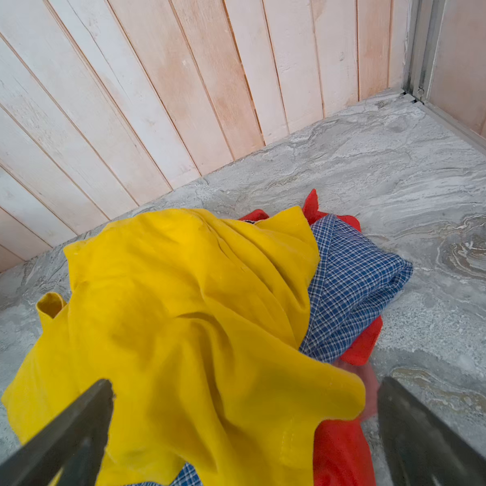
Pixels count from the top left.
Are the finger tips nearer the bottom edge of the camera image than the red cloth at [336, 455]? No.
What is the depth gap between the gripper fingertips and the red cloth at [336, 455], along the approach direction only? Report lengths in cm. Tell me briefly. Roughly 4.1 cm ahead of the tips.
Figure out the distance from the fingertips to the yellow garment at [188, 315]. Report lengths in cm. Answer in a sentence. I estimate 10.0 cm.
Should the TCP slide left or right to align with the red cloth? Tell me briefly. Should be right.
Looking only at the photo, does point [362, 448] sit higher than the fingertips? No.
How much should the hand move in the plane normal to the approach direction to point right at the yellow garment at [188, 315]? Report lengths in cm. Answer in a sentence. It's 3.6 cm left and 4.1 cm down in the gripper's frame.
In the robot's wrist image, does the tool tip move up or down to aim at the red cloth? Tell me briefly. Should be down.
